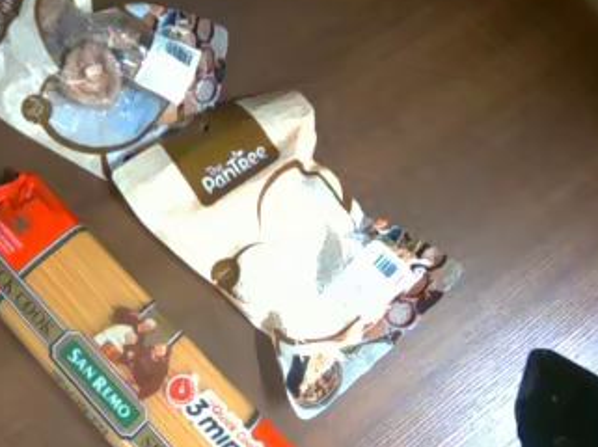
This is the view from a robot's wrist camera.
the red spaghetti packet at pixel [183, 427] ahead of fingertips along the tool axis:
21 centimetres
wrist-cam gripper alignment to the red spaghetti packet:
Left 3 centimetres, down 25 centimetres
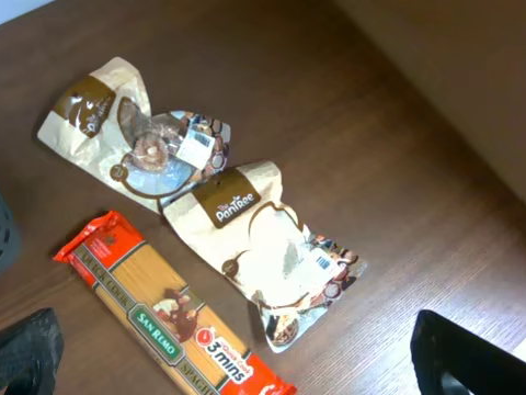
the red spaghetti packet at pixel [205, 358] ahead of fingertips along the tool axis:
21 centimetres
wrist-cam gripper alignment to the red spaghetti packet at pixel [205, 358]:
Left 4 centimetres, down 26 centimetres
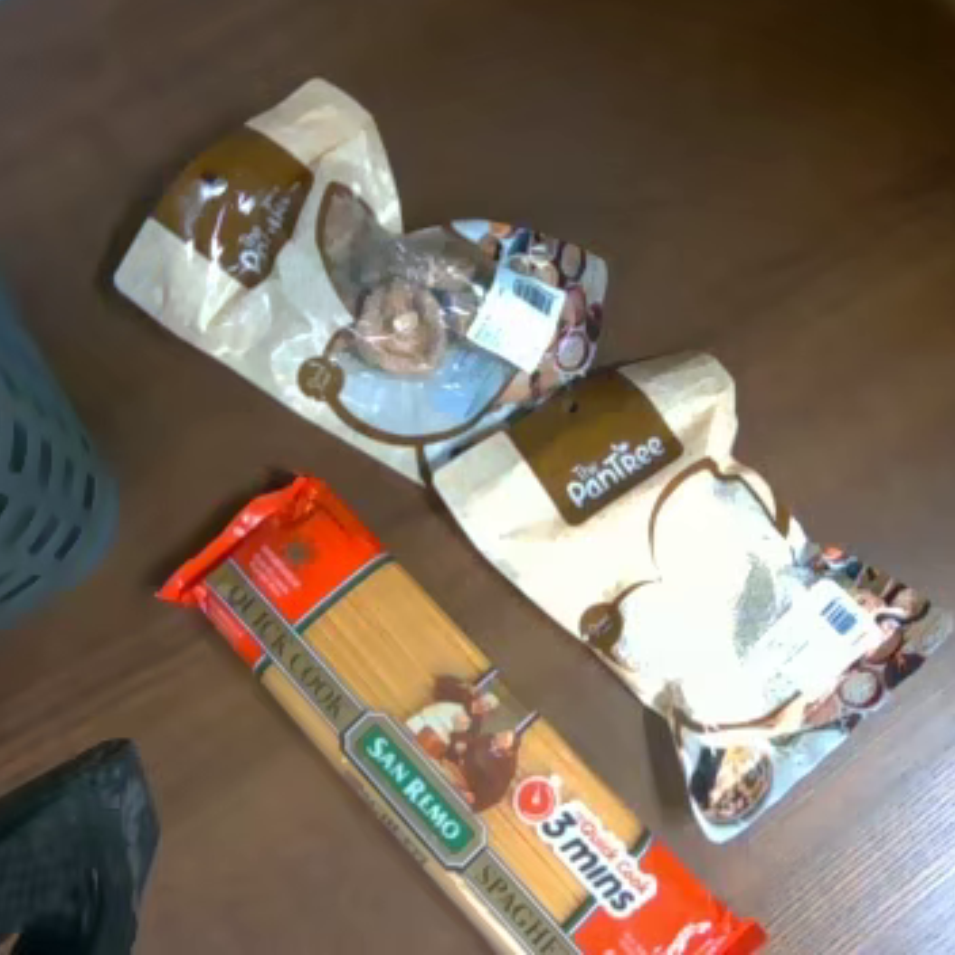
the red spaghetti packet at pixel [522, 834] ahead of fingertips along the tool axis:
22 centimetres
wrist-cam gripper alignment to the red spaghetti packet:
Left 3 centimetres, down 24 centimetres
